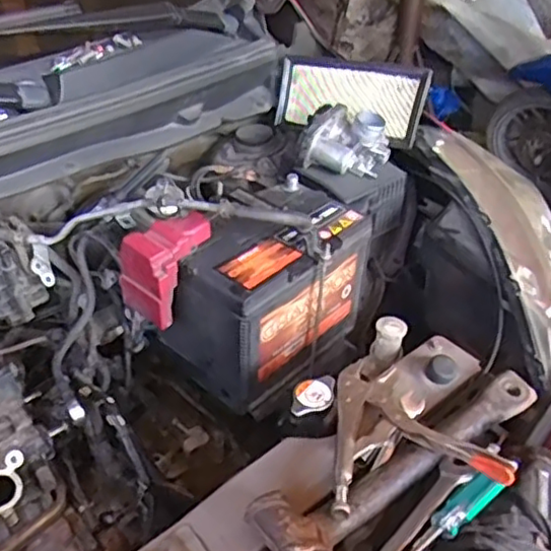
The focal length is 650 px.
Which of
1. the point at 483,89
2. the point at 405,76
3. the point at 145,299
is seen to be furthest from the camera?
the point at 483,89

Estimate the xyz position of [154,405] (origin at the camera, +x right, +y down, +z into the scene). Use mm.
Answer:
(-176, 189, 949)

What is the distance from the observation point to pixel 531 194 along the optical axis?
959mm

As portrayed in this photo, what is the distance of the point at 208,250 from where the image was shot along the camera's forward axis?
82.1cm

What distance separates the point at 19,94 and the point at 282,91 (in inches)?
18.00

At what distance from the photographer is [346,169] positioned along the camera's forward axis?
960 mm

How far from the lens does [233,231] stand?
82.9 centimetres

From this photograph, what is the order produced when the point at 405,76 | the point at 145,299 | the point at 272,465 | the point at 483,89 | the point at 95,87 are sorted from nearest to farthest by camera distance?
the point at 272,465, the point at 145,299, the point at 95,87, the point at 405,76, the point at 483,89

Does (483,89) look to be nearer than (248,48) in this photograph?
No

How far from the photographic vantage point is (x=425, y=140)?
3.336 feet

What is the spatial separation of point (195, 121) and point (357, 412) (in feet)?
1.765

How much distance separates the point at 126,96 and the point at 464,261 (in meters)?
0.508

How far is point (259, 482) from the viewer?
61.9 cm

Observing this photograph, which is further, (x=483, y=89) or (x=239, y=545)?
(x=483, y=89)

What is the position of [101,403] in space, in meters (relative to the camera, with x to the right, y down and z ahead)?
(-0.211, 0.155, 0.793)

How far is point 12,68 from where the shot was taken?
32.51 inches

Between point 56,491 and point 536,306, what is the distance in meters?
0.647

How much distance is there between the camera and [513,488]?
588mm

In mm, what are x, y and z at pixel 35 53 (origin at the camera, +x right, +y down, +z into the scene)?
(-317, -292, 856)

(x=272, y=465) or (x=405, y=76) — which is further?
(x=405, y=76)

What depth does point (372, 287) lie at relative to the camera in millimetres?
1069

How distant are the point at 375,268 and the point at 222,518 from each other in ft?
1.889

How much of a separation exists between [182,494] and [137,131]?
488 millimetres
